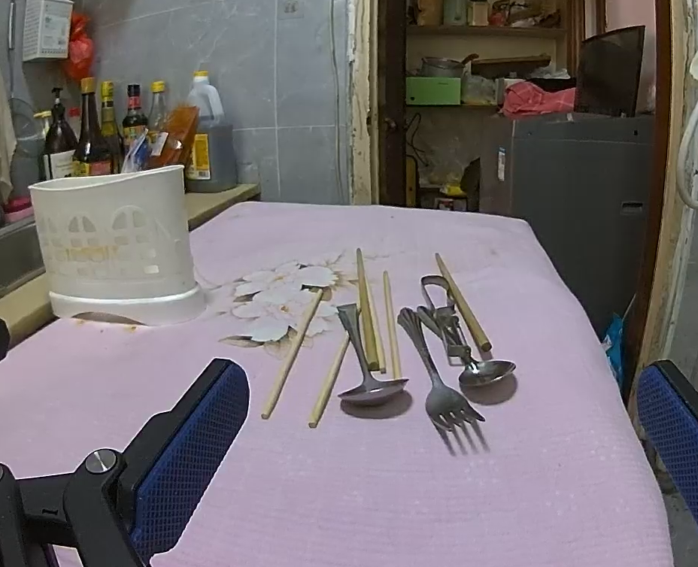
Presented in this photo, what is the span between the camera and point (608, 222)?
48.04 inches

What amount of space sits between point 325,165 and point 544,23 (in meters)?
1.581

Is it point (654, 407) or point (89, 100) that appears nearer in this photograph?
point (654, 407)

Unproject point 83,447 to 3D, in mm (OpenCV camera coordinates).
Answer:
(-163, 100, 232)

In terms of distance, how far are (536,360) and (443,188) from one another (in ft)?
6.300

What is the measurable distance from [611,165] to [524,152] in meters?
0.278

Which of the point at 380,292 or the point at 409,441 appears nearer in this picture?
the point at 409,441

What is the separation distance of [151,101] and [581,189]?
118.4cm

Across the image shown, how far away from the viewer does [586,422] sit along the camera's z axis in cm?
23.2

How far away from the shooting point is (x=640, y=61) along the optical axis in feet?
3.396

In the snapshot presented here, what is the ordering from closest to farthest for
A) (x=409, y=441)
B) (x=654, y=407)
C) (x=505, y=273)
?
(x=654, y=407) < (x=409, y=441) < (x=505, y=273)

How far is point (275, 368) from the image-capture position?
1.044ft

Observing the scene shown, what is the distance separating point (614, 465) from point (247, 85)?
961 mm

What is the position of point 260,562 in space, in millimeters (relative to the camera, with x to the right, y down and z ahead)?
(-43, 120, 171)

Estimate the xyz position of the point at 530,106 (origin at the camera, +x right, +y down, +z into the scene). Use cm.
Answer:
(73.4, -72.7, 169.7)

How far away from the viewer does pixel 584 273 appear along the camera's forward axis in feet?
4.216

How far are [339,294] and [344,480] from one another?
0.783ft

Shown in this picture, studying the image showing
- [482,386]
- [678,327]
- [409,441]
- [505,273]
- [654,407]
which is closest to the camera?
[654,407]

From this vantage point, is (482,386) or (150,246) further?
(150,246)

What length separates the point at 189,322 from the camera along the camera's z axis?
390 mm

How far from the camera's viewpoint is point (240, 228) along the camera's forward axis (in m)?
0.646

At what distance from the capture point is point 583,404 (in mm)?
246

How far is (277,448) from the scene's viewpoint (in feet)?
0.795
